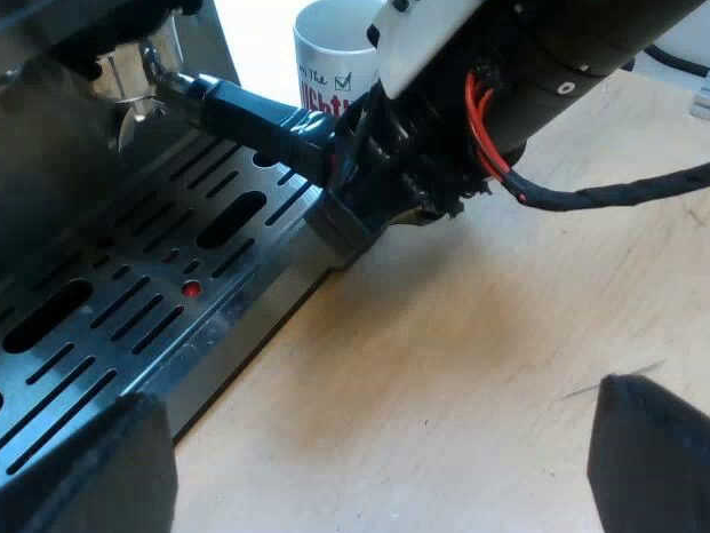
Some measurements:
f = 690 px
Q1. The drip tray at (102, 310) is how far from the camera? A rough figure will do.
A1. 0.38 meters

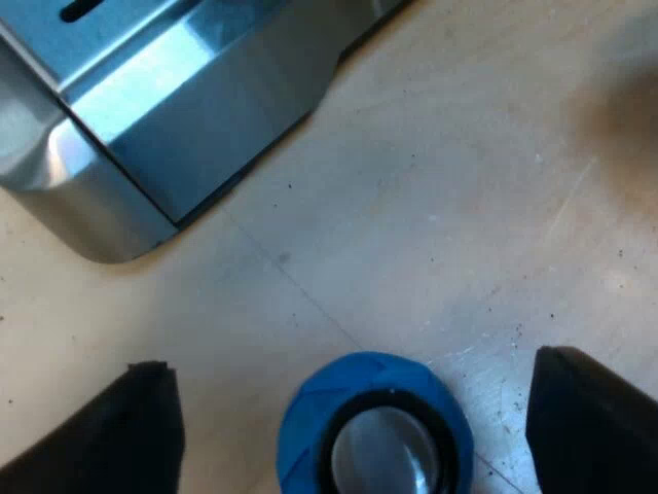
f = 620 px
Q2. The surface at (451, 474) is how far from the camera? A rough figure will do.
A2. 0.10 meters

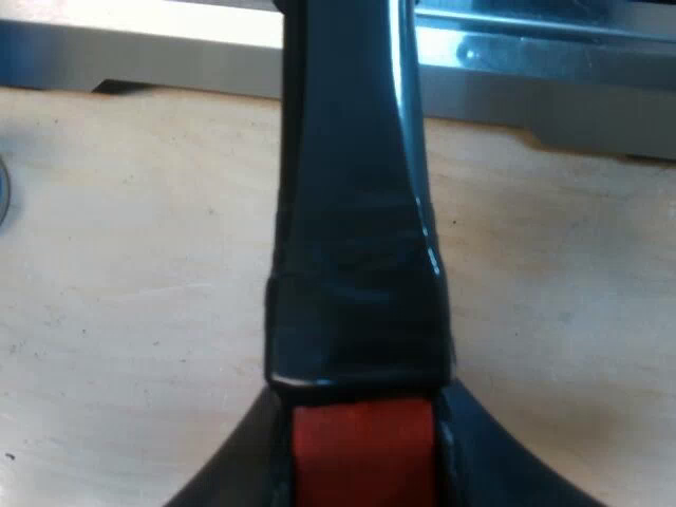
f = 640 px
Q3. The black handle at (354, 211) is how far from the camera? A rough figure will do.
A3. 0.09 meters

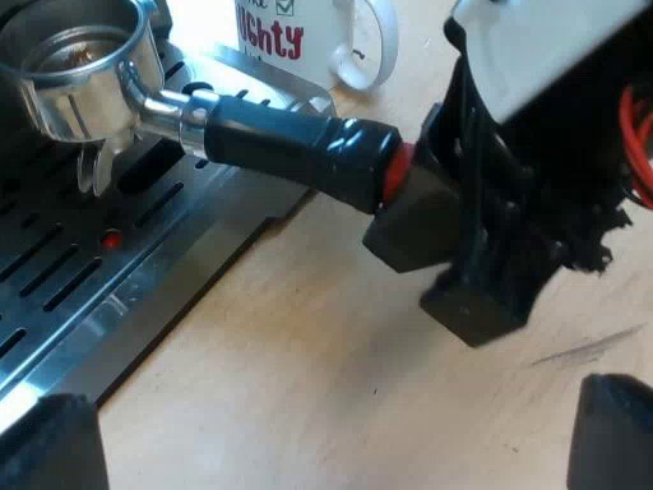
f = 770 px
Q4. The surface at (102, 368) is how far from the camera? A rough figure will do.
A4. 0.35 meters

